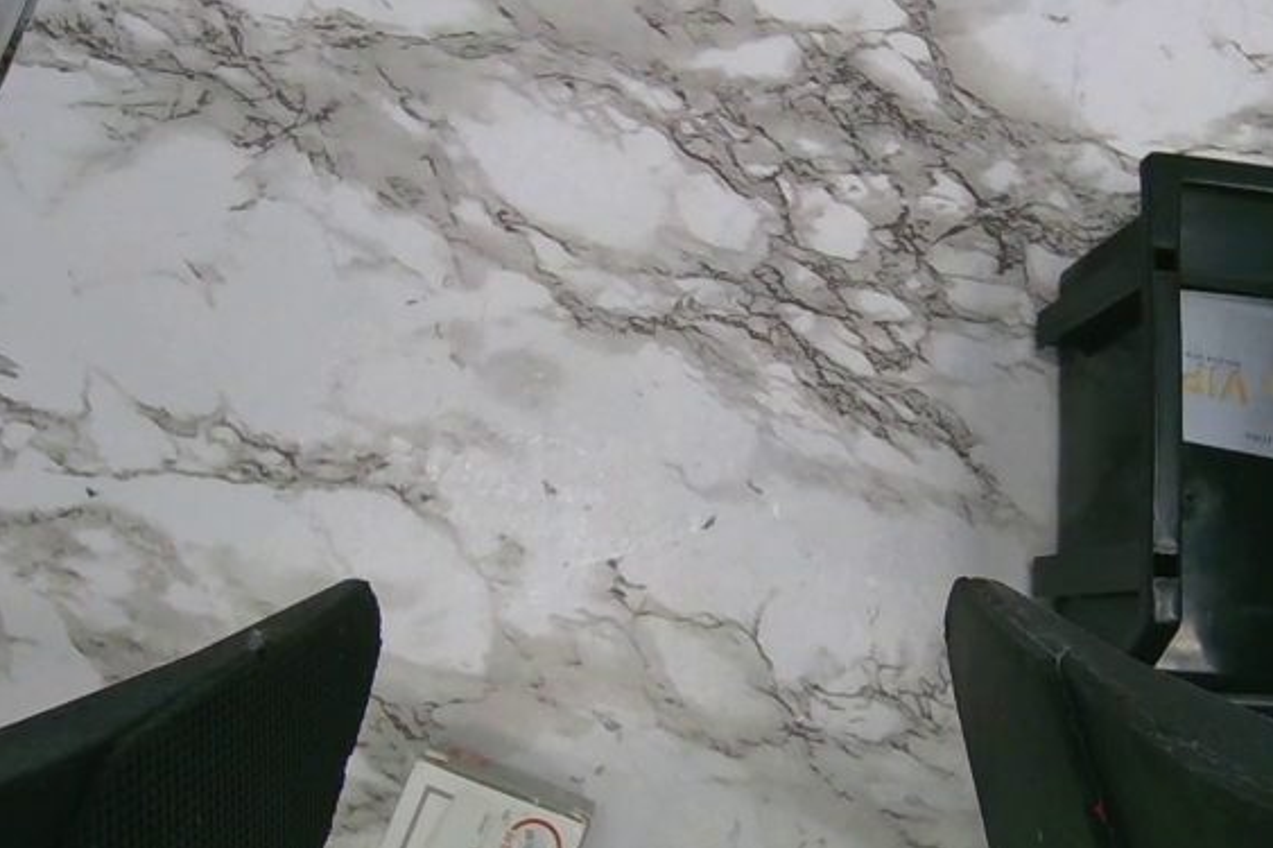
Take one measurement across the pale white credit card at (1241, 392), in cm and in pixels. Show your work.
Real size ≈ 5.8 cm
Endpoints: (1239, 451), (1245, 300)
Size in the image = √((1245 - 1239)² + (451 - 300)²) = 151 px
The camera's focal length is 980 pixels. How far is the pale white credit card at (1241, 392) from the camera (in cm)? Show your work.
Distance = focal length × real size / size in the image = 980 × 5.8 / 151 = 37.6 cm
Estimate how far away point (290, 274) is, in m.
0.33
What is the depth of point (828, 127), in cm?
36.4
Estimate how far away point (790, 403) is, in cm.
34.7
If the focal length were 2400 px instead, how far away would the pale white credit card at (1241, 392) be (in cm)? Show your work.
Distance = focal length × real size / size in the image = 2400 × 5.8 / 151 = 92.2 cm
